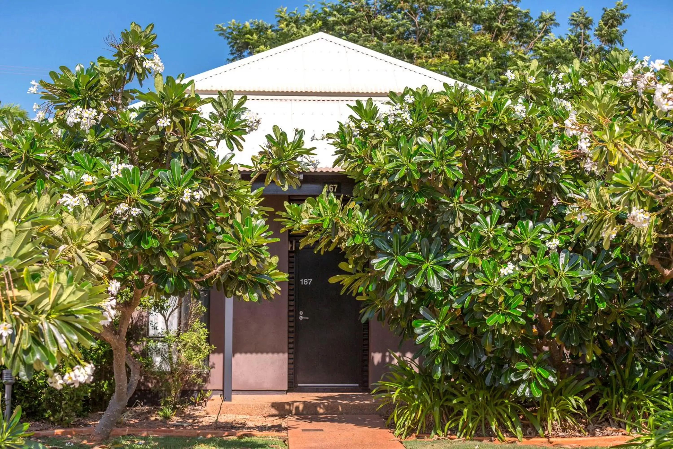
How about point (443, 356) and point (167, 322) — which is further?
point (167, 322)

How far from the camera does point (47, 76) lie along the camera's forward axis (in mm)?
6039

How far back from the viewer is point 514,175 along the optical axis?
7172mm

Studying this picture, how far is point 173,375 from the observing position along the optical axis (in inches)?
355

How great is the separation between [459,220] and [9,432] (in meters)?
4.87

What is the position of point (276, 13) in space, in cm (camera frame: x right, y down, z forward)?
(-224, -787, 2328)

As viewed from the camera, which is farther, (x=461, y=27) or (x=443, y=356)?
(x=461, y=27)

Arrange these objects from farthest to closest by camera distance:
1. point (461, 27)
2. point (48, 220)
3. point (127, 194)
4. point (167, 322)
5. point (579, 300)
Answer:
point (461, 27) > point (167, 322) > point (579, 300) > point (127, 194) > point (48, 220)

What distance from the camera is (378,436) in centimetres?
775

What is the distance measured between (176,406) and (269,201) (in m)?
3.42

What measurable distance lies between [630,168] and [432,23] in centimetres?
1821

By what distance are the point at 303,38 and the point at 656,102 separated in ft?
30.3

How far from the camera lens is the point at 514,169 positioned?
7328mm

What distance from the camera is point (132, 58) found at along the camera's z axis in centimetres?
602

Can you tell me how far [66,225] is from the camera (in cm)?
496

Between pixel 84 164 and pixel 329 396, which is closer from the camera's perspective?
pixel 84 164

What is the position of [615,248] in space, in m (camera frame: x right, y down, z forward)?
(3.08, 0.26, 6.90)

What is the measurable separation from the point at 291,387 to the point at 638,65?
6862mm

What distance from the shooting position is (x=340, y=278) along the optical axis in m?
8.05

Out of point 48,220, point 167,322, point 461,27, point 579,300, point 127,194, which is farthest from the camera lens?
point 461,27

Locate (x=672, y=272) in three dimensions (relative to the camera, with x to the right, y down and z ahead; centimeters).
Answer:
(364, 52, 677)

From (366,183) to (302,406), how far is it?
3.78m

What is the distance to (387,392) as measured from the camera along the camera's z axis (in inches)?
367
